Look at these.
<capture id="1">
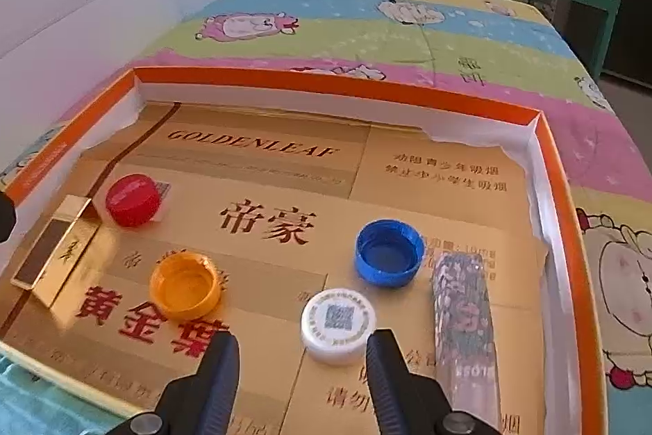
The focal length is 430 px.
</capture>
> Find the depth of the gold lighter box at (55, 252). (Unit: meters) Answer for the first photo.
roughly 0.186 metres
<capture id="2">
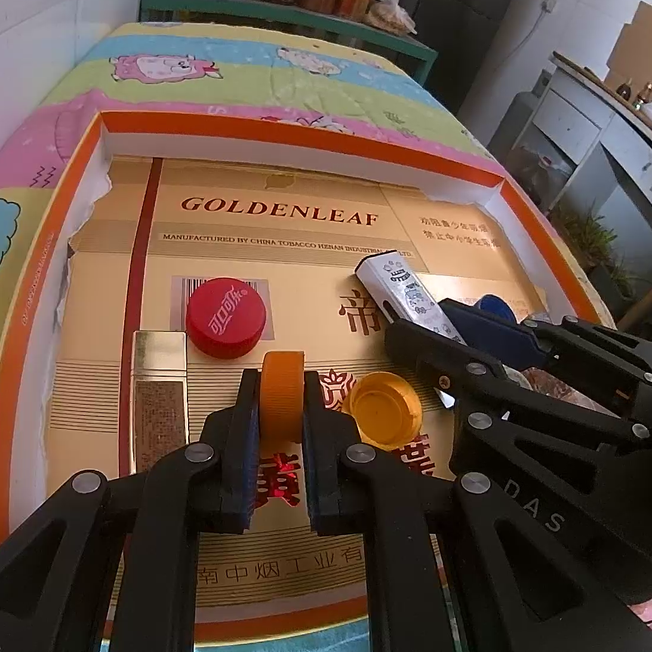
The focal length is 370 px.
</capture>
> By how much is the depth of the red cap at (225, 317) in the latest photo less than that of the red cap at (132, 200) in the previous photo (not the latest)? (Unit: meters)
0.082 metres
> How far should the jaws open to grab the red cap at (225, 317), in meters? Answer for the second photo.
roughly 0.029 metres
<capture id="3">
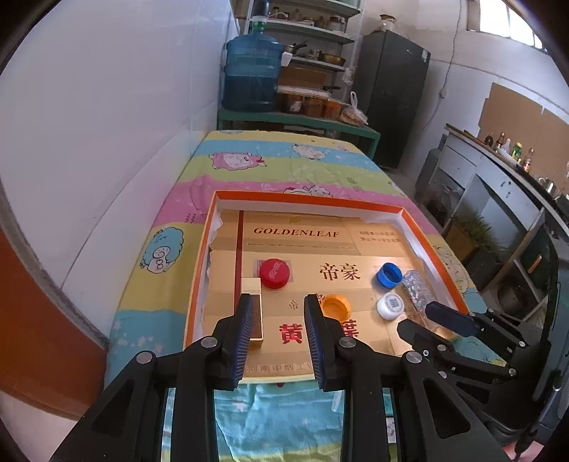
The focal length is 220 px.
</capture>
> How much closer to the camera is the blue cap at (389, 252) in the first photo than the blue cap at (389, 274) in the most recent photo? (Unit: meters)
0.048 metres
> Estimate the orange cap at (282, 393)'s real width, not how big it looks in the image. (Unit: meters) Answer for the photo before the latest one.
roughly 0.013 metres
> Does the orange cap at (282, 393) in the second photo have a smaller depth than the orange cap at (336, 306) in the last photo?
yes
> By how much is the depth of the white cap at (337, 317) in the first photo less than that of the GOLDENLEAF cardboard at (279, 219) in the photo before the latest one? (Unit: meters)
0.029 metres
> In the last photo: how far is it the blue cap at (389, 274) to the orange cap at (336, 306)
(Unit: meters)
roughly 0.090 metres
